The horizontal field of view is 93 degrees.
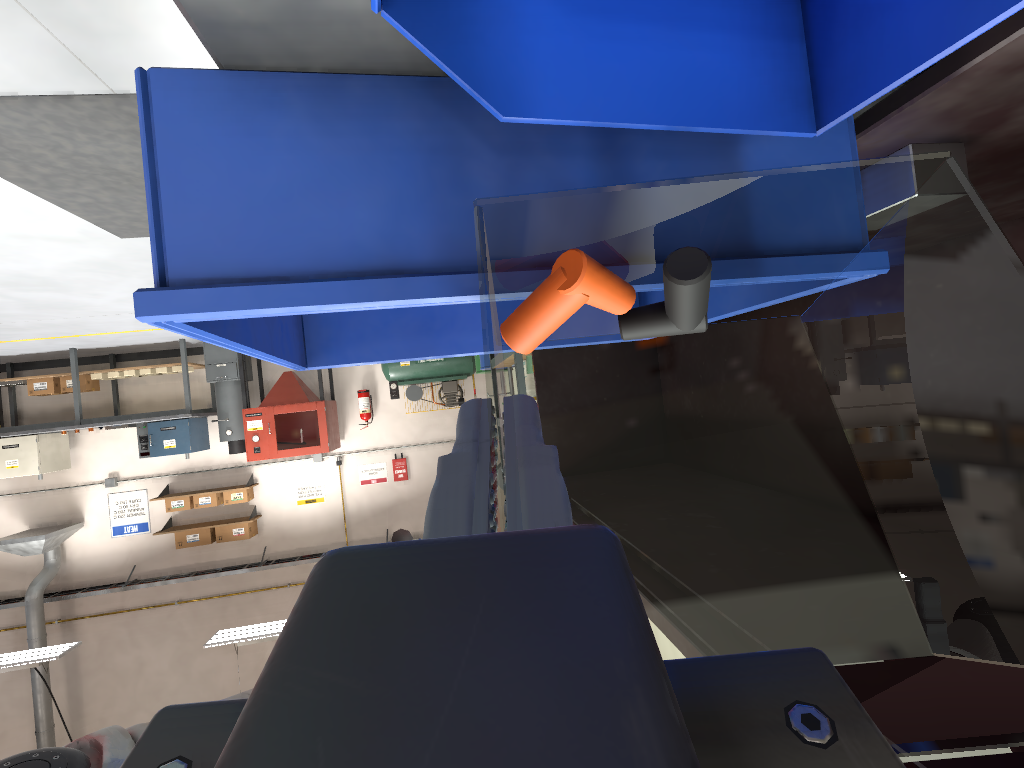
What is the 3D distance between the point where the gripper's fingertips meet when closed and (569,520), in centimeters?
7.2

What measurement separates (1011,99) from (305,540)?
6.874 metres

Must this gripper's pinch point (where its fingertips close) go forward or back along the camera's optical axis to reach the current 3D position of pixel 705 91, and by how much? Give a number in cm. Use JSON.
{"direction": "forward", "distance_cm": 2.0}

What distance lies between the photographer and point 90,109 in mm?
1485

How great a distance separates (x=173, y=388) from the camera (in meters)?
5.982

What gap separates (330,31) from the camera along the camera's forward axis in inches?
8.46

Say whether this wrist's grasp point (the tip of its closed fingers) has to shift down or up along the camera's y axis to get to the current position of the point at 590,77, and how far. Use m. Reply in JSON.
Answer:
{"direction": "up", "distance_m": 0.123}

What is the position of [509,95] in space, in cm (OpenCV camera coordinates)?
(-0.1, -10.0, 16.6)

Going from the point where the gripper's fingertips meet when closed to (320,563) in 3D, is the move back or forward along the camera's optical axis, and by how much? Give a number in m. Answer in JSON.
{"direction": "back", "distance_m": 0.121}

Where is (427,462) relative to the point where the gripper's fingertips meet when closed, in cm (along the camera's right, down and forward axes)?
(-111.4, 102.6, 620.4)

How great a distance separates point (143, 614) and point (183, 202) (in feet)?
25.097

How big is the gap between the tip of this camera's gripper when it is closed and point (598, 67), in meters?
0.133

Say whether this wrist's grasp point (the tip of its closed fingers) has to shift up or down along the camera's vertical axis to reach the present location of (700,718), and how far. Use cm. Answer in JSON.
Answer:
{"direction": "down", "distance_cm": 2.4}

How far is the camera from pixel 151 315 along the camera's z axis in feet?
0.697

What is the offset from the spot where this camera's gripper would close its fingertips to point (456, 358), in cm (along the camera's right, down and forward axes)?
(-66.6, -32.0, 565.1)

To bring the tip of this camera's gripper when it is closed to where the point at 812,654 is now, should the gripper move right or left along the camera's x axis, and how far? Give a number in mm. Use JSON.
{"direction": "right", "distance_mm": 40}

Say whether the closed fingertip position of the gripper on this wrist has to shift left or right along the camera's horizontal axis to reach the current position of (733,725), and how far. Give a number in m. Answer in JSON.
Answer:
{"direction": "right", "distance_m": 0.027}

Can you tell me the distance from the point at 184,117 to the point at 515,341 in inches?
7.43

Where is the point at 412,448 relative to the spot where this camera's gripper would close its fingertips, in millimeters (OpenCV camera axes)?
(-1308, 839, 6184)

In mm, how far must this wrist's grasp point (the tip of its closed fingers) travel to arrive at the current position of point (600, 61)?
135
